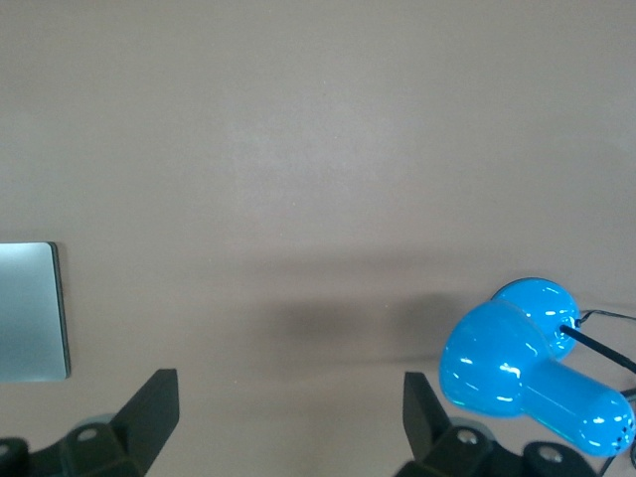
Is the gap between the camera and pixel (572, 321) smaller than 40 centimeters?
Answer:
No.
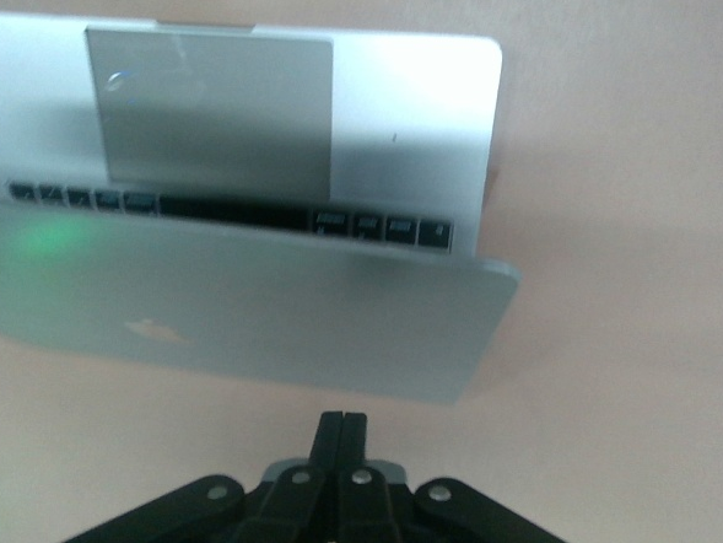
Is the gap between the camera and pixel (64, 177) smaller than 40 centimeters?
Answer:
Yes.
